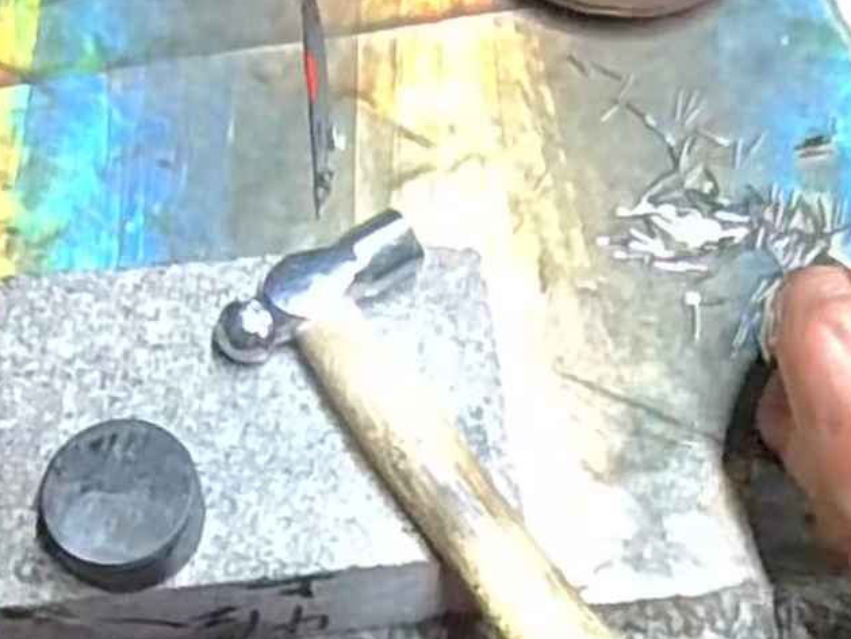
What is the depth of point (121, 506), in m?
0.259
